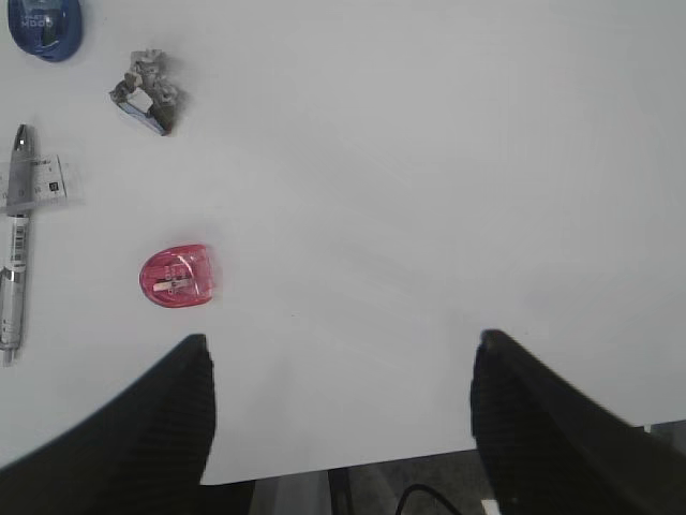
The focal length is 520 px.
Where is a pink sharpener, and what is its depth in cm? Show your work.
Pixel: (179, 277)
Edges: (139, 282), (211, 273)
Size in the image = √((211 − 139)² + (282 − 273)²) = 73 px
Physical size ≈ 4.2 cm
Distance from the camera = focal length × physical size ÷ size in the image = 520 × 4.2 ÷ 73 = 29.9 cm
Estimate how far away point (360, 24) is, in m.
0.32
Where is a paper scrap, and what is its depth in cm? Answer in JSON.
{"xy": [148, 91], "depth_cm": 30.5}
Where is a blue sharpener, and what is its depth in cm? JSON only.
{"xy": [45, 27], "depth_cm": 30.4}
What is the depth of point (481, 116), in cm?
32.9
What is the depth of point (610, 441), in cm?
7.5
